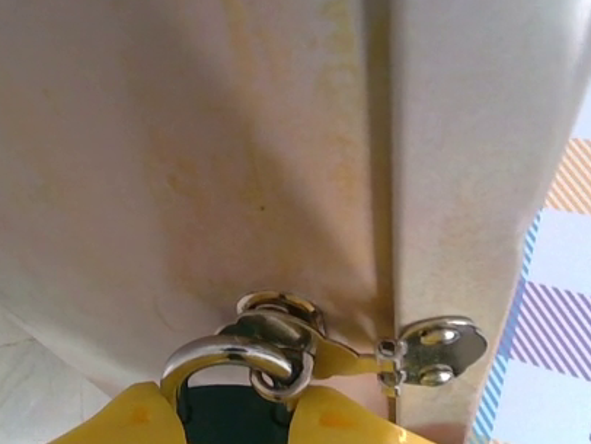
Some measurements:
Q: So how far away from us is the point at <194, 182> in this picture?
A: It's 0.065 m away.
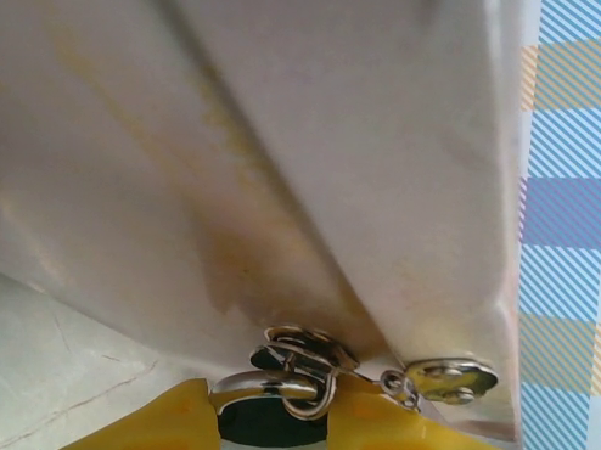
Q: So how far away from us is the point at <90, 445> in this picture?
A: It's 0.065 m away.
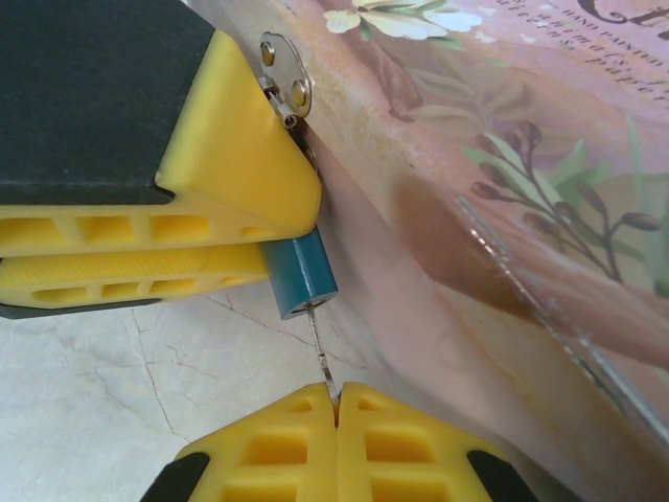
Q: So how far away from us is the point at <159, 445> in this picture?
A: It's 0.149 m away.
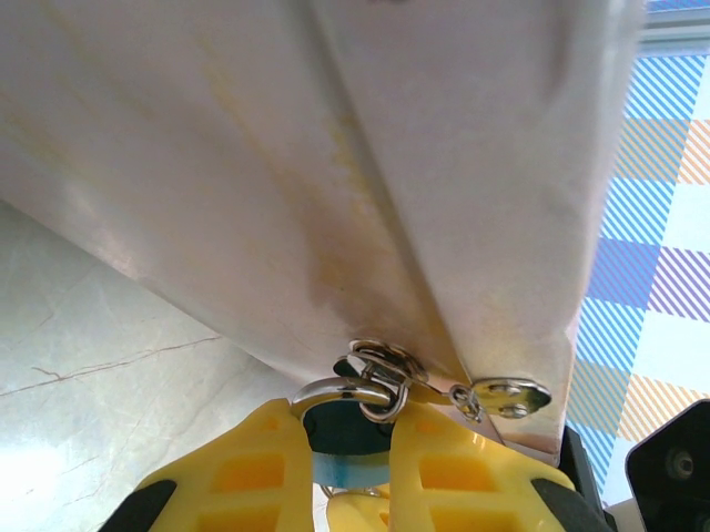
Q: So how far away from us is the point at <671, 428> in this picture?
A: It's 0.127 m away.
